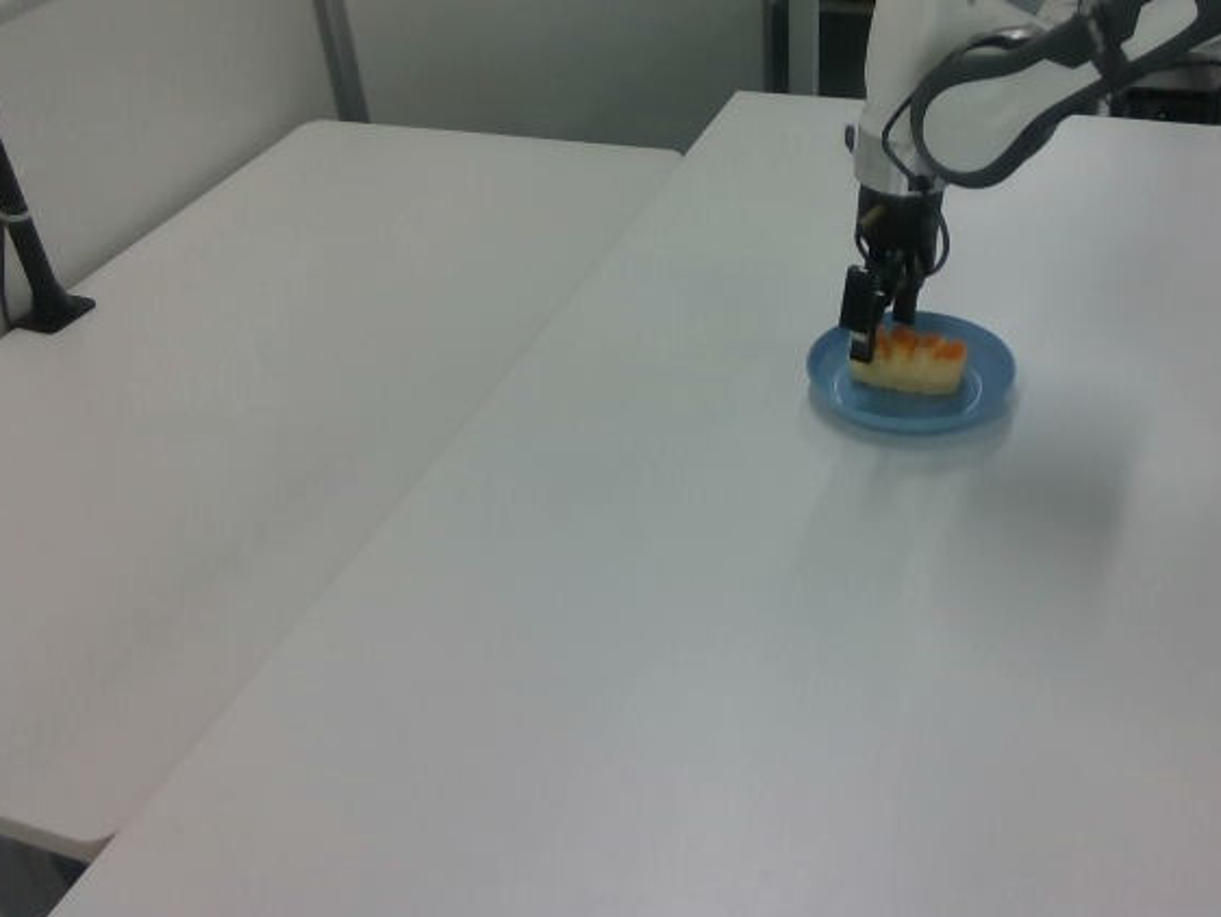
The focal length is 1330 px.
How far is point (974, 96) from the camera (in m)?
0.980
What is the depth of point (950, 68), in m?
0.994
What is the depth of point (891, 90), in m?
1.098
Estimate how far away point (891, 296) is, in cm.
120.8
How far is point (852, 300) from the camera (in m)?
1.189
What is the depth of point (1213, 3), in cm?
89.3
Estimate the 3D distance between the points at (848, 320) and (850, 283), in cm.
3.6
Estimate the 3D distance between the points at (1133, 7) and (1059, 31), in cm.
5.2
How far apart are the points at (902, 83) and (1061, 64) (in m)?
0.169
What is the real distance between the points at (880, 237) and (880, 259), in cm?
2.1
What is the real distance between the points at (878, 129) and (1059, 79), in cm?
20.0
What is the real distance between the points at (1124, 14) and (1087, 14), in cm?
2.6
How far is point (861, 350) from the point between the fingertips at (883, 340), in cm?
5.9
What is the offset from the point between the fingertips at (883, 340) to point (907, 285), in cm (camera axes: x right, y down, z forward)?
2.5, -5.3, 0.8
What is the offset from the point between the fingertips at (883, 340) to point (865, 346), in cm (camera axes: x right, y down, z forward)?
-2.5, 1.1, -5.5
